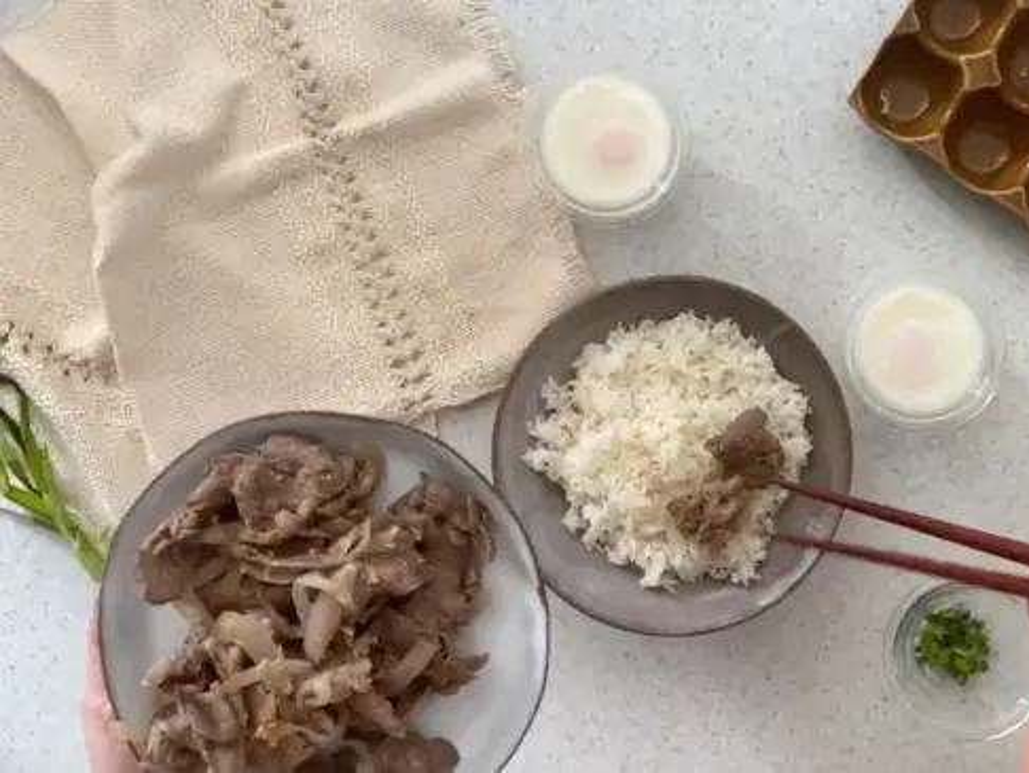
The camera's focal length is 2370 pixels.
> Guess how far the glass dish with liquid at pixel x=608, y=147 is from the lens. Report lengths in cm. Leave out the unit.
134.7
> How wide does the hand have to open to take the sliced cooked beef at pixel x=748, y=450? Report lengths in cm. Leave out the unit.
3.8
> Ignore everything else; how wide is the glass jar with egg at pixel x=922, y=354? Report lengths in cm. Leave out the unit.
9.3
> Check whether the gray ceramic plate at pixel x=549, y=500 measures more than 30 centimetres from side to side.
no
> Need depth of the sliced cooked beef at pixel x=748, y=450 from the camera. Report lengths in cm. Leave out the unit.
127.6
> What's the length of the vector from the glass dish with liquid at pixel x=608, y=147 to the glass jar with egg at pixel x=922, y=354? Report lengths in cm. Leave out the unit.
21.3
